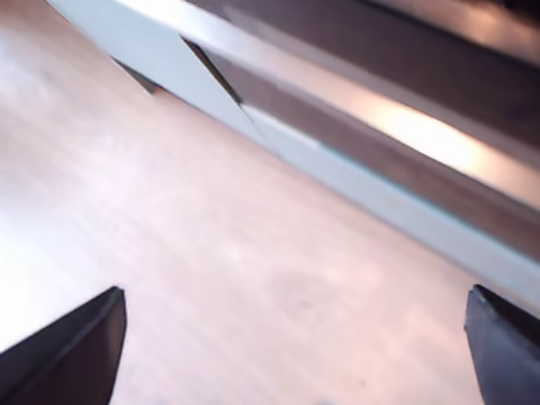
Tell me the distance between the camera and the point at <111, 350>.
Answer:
12.2 cm
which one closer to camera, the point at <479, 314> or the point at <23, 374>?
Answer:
the point at <23, 374>
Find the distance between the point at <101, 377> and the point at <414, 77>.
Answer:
29.2 cm
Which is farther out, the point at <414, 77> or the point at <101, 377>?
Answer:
the point at <414, 77>
